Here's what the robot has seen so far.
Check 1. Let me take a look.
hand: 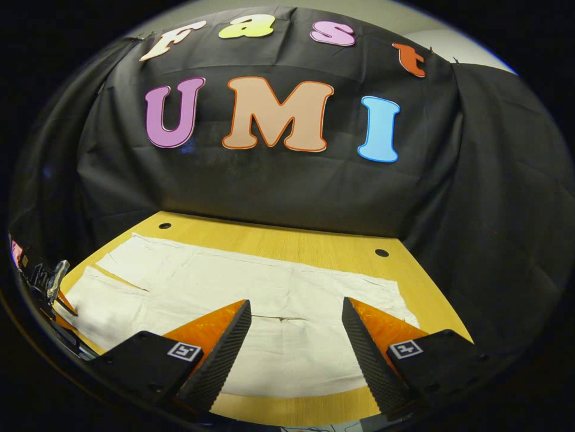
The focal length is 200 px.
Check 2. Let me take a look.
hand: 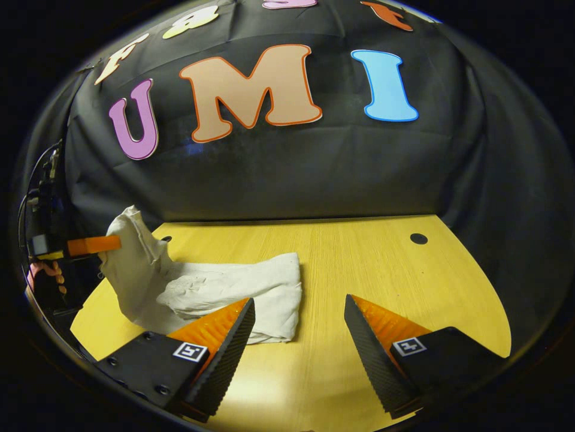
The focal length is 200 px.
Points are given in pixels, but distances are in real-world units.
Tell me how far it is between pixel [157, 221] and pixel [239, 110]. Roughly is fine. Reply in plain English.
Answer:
The distance is about 67 cm.
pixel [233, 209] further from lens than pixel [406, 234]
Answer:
Yes
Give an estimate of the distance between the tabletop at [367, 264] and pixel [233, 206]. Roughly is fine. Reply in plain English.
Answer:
Looks like 48 cm.
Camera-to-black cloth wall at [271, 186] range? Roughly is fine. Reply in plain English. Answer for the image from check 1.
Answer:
Close to 65 cm.
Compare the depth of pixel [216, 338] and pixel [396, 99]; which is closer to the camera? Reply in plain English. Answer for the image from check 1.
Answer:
Closer: pixel [216, 338]
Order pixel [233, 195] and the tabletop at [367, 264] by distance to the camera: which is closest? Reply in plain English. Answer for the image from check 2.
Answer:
the tabletop at [367, 264]
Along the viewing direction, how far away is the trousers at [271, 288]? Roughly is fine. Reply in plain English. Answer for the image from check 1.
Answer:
Somewhere near 40 cm.
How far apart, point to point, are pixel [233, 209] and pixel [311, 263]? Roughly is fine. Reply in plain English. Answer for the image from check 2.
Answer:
It's about 36 cm.
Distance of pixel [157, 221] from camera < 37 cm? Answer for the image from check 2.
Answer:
No
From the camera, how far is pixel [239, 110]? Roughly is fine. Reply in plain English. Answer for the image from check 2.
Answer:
It's roughly 45 cm from the lens.
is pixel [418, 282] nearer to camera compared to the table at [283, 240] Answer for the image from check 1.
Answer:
Yes
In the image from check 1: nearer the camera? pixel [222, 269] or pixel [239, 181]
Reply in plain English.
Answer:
It's pixel [222, 269].
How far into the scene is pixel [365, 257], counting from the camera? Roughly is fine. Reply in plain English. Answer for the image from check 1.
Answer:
Approximately 58 cm.
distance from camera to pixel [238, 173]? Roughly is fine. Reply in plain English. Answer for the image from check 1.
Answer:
Estimated at 62 cm.
